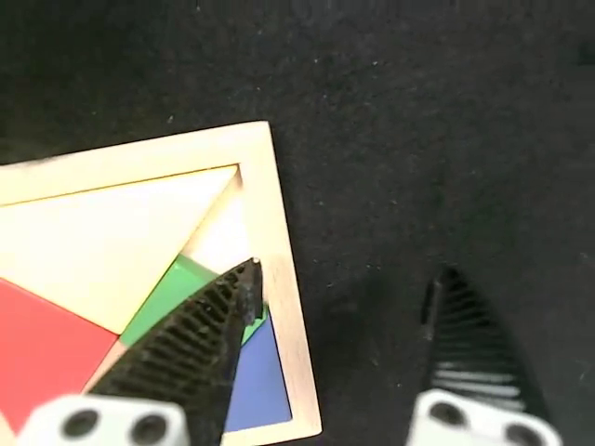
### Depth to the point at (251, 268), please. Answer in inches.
about 4.9 in

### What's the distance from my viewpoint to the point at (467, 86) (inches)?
about 5.3 in

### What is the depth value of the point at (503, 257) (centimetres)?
about 15.8 cm

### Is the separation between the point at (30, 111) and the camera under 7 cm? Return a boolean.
false

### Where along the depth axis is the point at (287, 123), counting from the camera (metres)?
about 0.131 m

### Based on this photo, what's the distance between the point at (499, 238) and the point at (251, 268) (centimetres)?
about 9.3 cm

